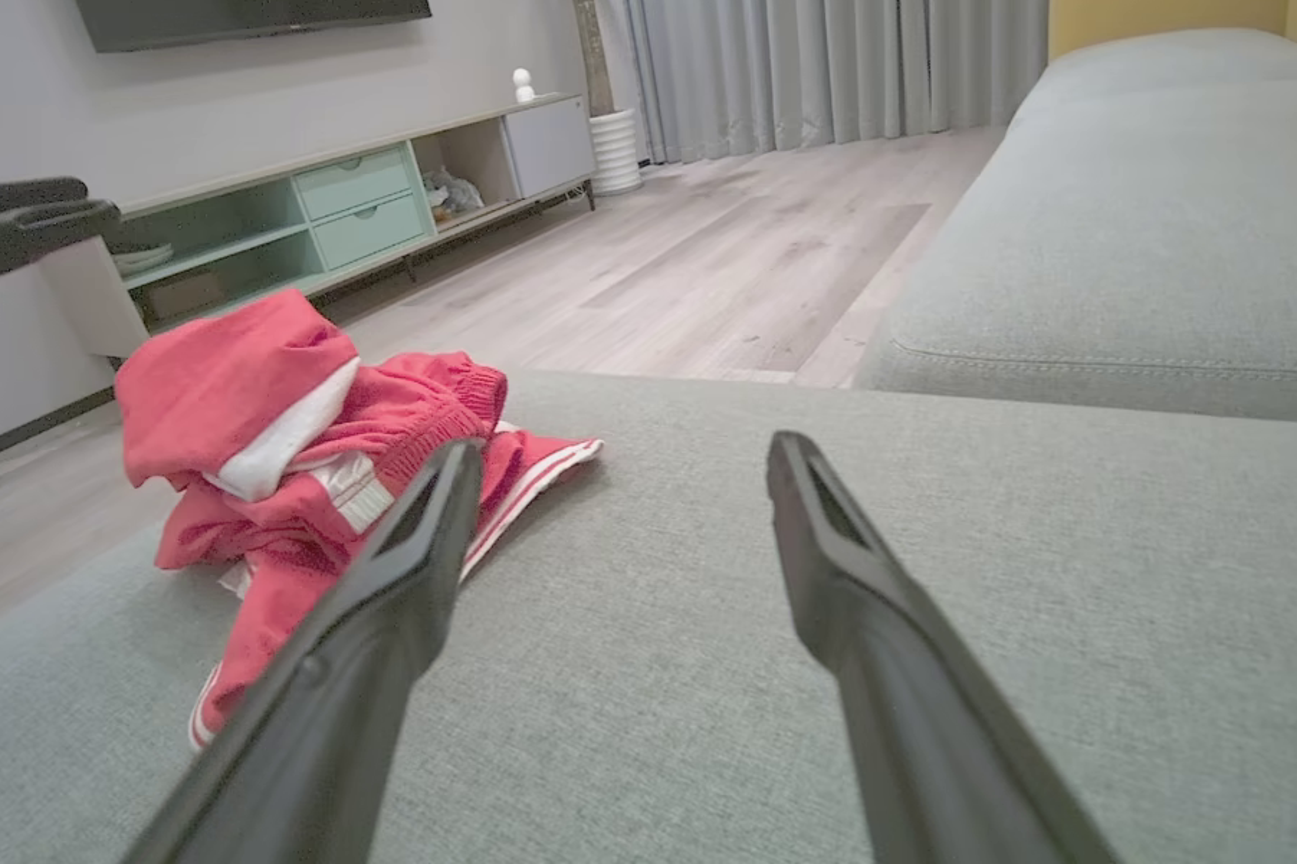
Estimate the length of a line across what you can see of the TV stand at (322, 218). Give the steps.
True size ~ 37.0 cm
Endpoints: (305, 158), (341, 284)
Size in the image = sqrt((341 - 305)**2 + (284 - 158)**2) = 131 px
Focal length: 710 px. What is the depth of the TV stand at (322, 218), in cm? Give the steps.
Distance = focal length * true size / size in the image = 710 * 37.0 / 131 = 200.5 cm
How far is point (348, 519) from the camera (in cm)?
28.1
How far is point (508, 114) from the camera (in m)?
2.657
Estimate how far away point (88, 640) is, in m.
0.338
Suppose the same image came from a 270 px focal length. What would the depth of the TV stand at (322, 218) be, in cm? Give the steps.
Distance = focal length * true size / size in the image = 270 * 37.0 / 131 = 76.3 cm
